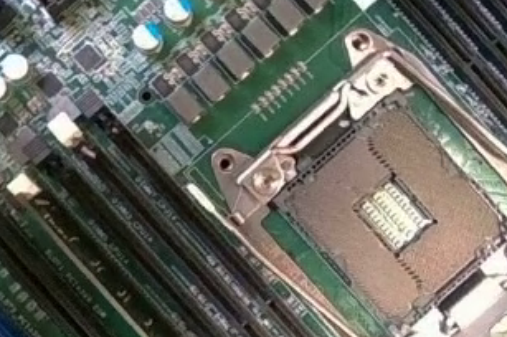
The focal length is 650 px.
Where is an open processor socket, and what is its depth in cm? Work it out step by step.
Location: (405, 218)
Endpoints: (303, 116), (501, 318)
Size in the image = √((501 − 303)² + (318 − 116)²) = 283 px
Physical size ≈ 8.4 cm
Distance from the camera = focal length × physical size / size in the image = 650 × 8.4 / 283 = 19.3 cm
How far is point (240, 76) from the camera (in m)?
0.199
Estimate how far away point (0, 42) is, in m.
0.207
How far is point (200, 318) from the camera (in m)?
0.201
